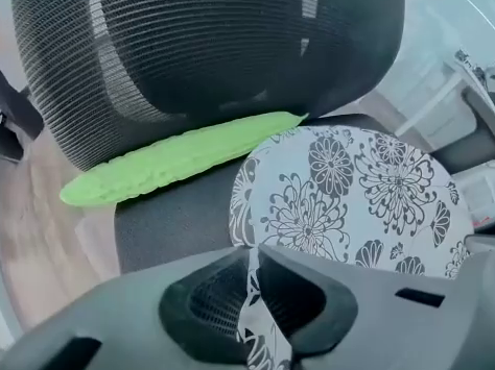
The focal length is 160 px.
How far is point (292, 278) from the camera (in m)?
0.072
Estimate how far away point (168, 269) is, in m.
0.072
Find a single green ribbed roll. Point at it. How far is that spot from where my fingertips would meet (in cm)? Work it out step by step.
Where the fingertips would meet: at (258, 240), depth ≈ 11.0 cm
Single green ribbed roll: at (180, 156), depth ≈ 15.3 cm
Forward = object depth - fingertip depth = 15.3 - 11.0 = 4.3 cm
Right of the fingertips ≈ -7.6 cm
Down from the fingertips ≈ -6.5 cm
Distance = sqrt(forward^2 + right^2 + down^2) = sqrt(4.3^2 + (-7.6)^2 + (-6.5)^2) = 10.9 cm
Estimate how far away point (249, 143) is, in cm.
18.9
